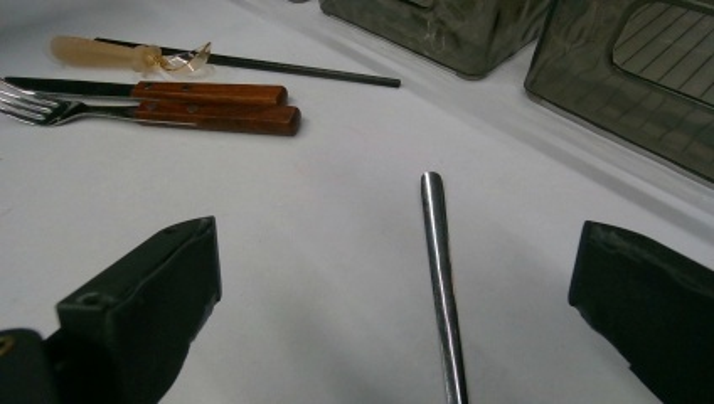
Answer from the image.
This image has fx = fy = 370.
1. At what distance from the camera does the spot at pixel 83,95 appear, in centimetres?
22.7 cm.
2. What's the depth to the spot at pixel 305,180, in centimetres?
17.5 cm.
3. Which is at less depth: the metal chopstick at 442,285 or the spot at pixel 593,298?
The spot at pixel 593,298.
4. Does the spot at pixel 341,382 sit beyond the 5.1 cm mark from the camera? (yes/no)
Yes.
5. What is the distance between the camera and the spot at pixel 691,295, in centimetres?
6.2 cm.
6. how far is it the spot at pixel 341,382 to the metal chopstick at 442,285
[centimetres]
5.0 cm.
